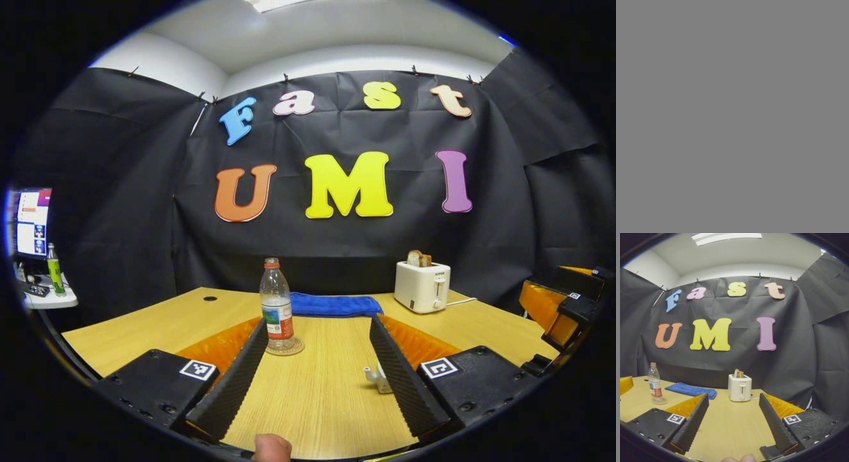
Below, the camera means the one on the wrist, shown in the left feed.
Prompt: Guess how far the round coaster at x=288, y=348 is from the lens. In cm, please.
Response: I'd estimate 34.6 cm.

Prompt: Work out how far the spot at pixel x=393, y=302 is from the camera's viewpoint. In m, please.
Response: Roughly 0.595 m from the viewpoint.

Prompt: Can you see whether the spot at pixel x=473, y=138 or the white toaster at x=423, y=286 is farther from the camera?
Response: The spot at pixel x=473, y=138 is the more distant one.

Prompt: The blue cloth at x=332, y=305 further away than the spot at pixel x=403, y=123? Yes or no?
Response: No

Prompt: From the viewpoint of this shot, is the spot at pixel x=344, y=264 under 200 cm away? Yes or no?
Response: Yes

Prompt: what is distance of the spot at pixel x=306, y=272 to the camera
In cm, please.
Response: It's 73.2 cm away.

